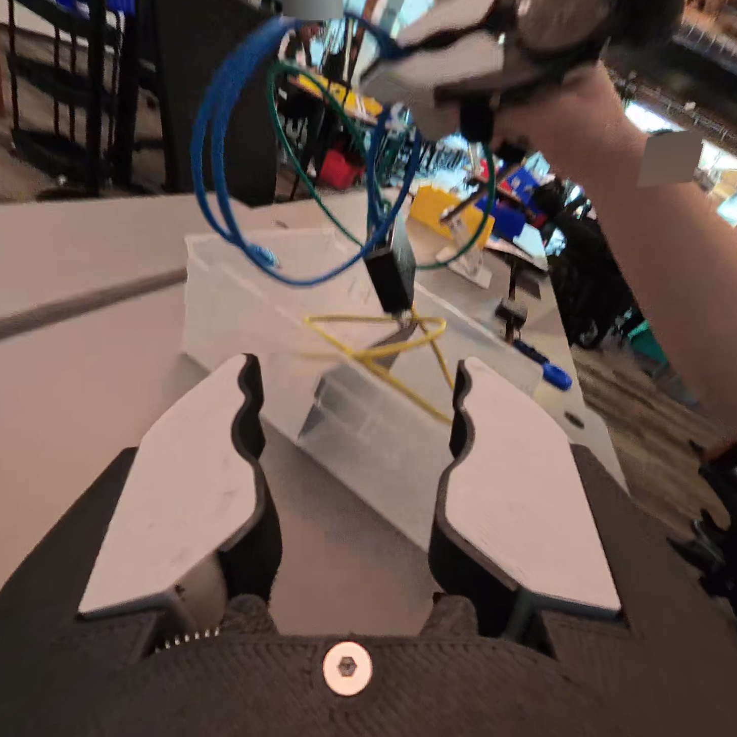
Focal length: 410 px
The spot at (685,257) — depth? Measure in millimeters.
around 274 millimeters

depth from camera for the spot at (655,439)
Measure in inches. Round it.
around 109 inches

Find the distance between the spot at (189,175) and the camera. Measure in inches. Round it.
around 32 inches

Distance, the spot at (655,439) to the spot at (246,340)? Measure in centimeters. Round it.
around 322 centimeters

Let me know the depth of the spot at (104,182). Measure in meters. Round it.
around 2.20 meters

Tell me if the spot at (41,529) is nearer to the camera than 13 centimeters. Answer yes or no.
no

